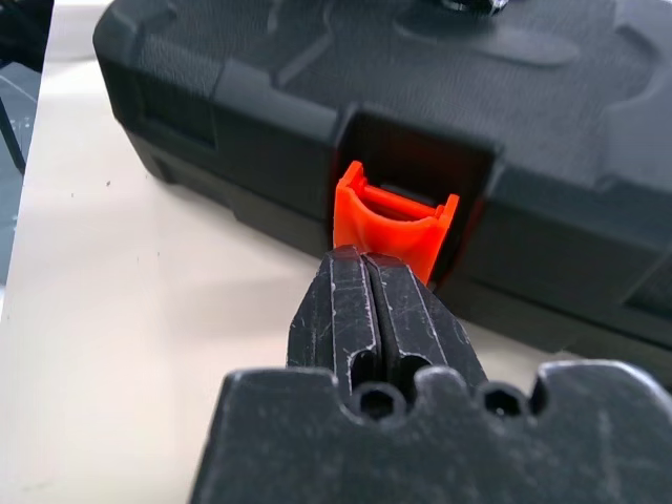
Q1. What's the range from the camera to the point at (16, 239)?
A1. 5.8 in.

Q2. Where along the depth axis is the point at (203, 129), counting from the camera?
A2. 4.7 in.

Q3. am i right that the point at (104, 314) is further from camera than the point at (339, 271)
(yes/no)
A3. Yes.

